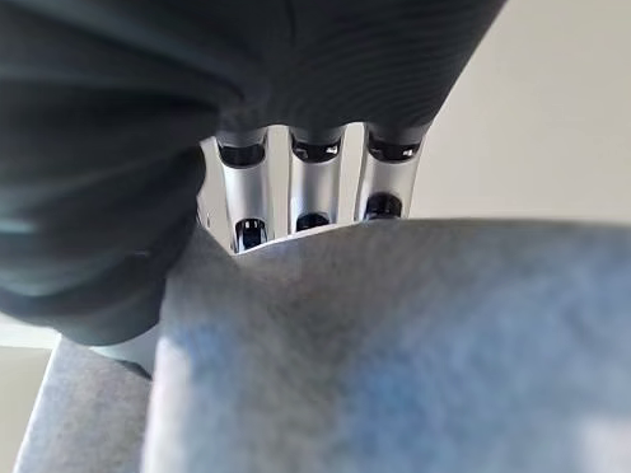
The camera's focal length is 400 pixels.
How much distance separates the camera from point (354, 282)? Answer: 114 millimeters
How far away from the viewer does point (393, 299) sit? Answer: 109 millimeters
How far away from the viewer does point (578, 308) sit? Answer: 98 millimeters
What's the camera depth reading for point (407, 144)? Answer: 120 millimeters
